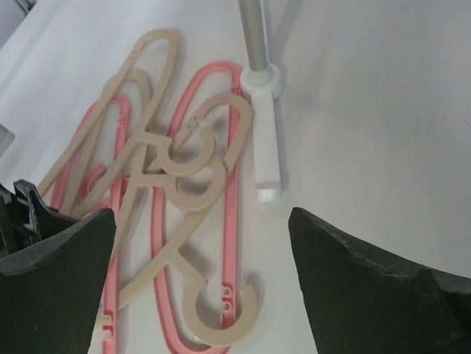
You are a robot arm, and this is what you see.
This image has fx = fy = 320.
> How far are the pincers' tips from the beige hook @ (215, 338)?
21.9 centimeters from the fingertips.
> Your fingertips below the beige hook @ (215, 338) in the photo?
No.
